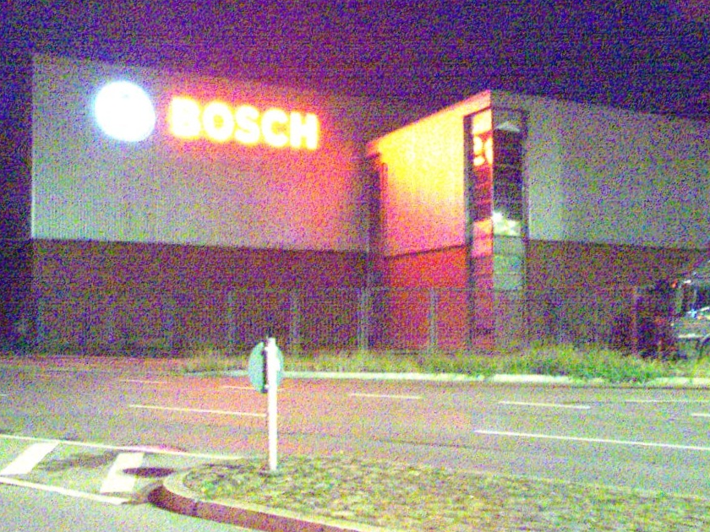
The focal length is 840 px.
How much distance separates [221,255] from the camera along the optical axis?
3678 cm

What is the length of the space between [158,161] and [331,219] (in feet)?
27.5

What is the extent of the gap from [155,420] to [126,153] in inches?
998

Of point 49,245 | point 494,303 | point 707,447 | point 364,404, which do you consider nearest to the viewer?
point 707,447

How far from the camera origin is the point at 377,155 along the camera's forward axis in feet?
128

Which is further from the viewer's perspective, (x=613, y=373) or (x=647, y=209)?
(x=647, y=209)

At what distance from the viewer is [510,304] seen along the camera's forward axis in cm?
3189

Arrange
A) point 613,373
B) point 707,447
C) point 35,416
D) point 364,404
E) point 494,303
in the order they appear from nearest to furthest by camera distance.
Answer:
1. point 707,447
2. point 35,416
3. point 364,404
4. point 613,373
5. point 494,303

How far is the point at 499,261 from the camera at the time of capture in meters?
31.6

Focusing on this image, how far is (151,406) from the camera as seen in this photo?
13.5m

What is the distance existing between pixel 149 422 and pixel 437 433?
3.92 meters

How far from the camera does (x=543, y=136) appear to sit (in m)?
32.7

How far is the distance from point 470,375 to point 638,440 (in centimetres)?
930

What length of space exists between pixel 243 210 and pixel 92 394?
22.5 meters

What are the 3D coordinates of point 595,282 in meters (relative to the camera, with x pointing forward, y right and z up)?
(33.47, 9.44, -0.65)

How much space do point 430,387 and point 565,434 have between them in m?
7.40

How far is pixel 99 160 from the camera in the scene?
34.6 m

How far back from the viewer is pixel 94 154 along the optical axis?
113 ft

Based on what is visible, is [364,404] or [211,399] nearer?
[364,404]

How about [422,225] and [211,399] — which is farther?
[422,225]

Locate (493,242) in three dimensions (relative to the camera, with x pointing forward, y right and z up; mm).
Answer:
(31580, 5131, 831)

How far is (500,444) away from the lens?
9.45m

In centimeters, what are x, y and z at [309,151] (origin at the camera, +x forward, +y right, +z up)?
(3912, -211, 513)
